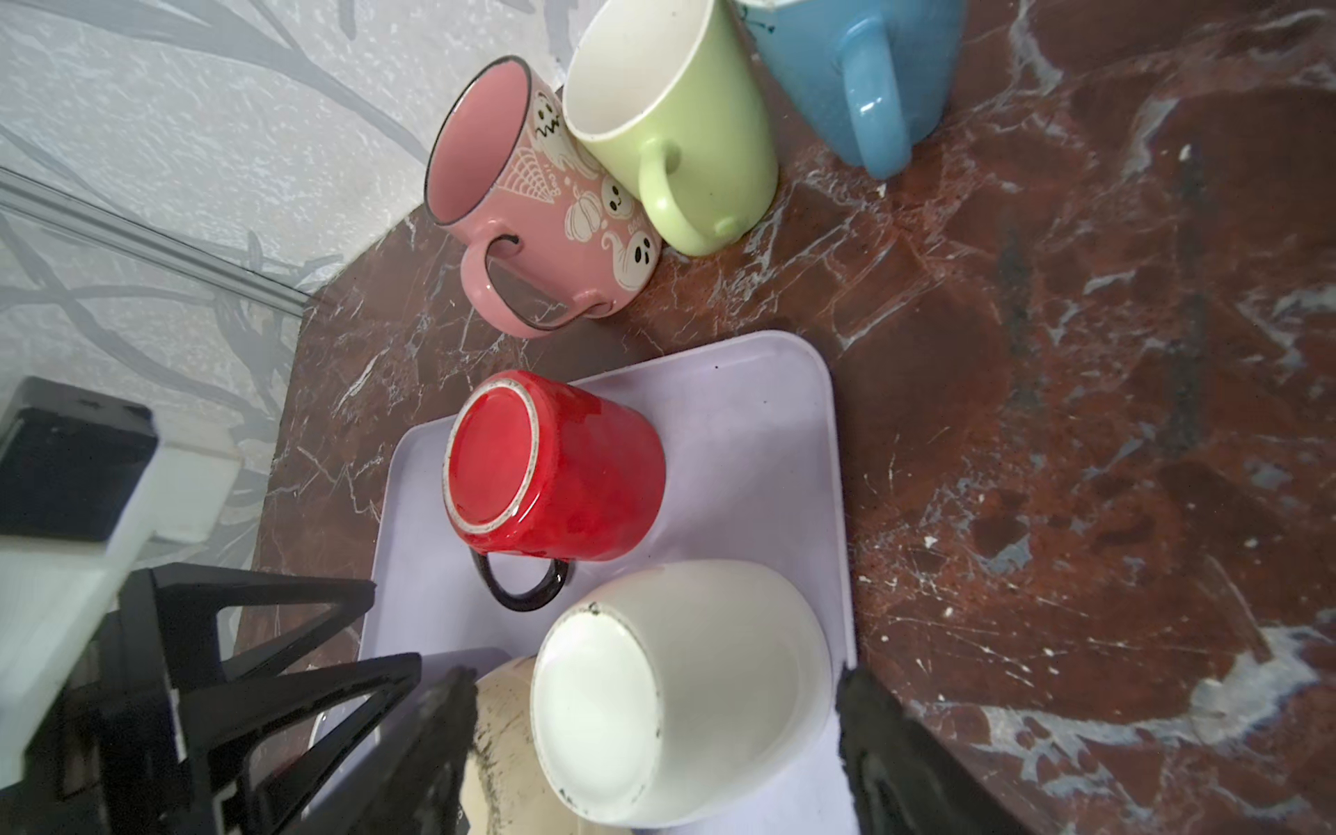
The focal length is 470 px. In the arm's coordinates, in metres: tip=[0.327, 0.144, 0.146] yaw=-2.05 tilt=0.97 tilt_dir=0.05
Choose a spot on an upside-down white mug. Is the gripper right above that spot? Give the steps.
Upside-down white mug: at (679, 694)
Where the gripper would land: (791, 650)
Gap right in the picture ≈ -0.013 m
Gap up in the picture ≈ -0.006 m
Picture right, in the arm's axes = (cos(yaw), sin(yaw)) = (cos(-2.05), sin(-2.05)) = (-0.461, -0.887)
Picture up, in the arm's axes = (-sin(yaw), cos(yaw)) = (0.887, -0.461)
Move = gap right × picture right + gap up × picture up = -0.013 × (-0.461, -0.887) + (-0.006) × (0.887, -0.461) = (0.001, 0.014) m
Target = tip + move = (0.327, 0.144) + (0.001, 0.014) = (0.328, 0.158) m
Distance to move = √(0.001² + 0.014²) = 0.014 m
Lined up (within 0.02 m)? 0.014 < 0.02, so yes
